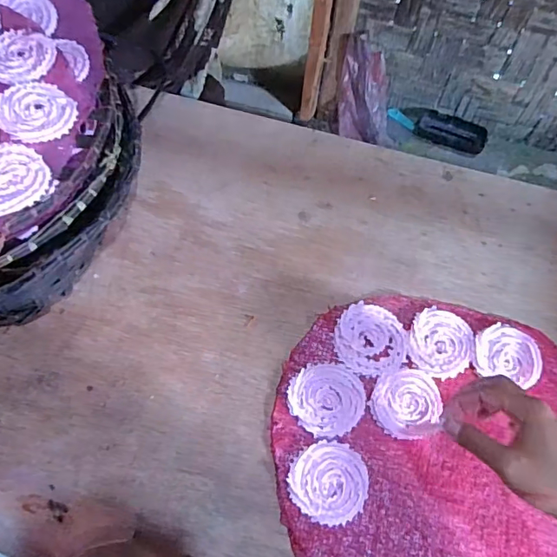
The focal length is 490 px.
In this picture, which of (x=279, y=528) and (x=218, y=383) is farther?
(x=218, y=383)

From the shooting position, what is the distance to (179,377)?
513 millimetres

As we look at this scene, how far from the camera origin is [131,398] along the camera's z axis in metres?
0.50

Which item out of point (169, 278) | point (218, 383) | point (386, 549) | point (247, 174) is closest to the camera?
point (386, 549)

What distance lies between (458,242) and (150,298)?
0.39 meters

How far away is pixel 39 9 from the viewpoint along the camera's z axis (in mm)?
574

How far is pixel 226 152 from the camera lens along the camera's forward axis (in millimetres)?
667

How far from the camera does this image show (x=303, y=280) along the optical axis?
1.909 feet

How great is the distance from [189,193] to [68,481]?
0.36 metres

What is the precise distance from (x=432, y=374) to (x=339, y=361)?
0.333 ft

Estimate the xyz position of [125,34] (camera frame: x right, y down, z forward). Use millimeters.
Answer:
(-201, -321, 639)

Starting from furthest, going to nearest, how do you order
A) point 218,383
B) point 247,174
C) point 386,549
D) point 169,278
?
point 247,174 → point 169,278 → point 218,383 → point 386,549

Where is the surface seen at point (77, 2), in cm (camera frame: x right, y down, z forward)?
(-24.0, -33.0, 58.1)

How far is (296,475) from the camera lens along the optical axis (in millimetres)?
469

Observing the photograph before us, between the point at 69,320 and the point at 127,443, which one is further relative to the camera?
the point at 69,320

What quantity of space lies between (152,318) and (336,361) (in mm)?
210

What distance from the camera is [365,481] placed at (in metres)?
0.47

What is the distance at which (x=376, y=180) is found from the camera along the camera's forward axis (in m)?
0.66

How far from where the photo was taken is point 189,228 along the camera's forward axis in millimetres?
606

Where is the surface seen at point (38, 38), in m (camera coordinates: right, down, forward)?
(-0.268, -0.268, 0.542)

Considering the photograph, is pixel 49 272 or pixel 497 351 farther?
pixel 497 351

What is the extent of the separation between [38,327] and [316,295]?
1.019 ft

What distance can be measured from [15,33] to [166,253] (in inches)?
11.62
